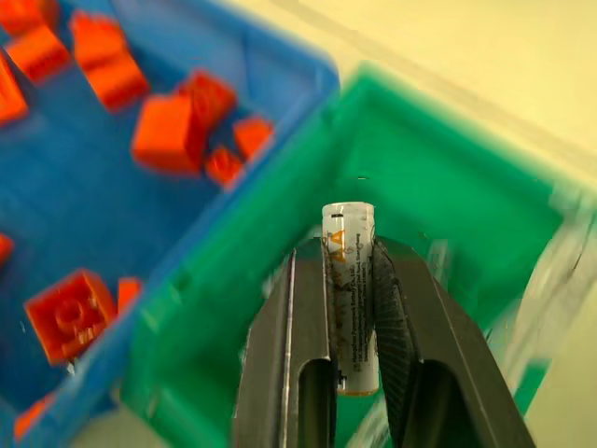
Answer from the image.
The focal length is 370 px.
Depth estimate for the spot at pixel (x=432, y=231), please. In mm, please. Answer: Looks like 199 millimetres.
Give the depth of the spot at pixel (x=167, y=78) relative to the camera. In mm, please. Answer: 244 millimetres or so.
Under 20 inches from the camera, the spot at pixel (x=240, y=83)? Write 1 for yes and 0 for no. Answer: 1
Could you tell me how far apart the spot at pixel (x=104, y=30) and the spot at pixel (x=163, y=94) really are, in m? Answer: The distance is about 0.06 metres.
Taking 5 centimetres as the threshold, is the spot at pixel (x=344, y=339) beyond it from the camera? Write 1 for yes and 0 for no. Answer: 1
